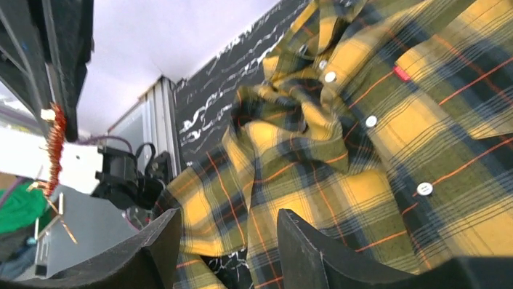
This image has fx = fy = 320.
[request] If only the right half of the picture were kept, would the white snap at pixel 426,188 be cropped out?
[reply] no
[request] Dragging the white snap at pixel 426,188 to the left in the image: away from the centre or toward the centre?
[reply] toward the centre
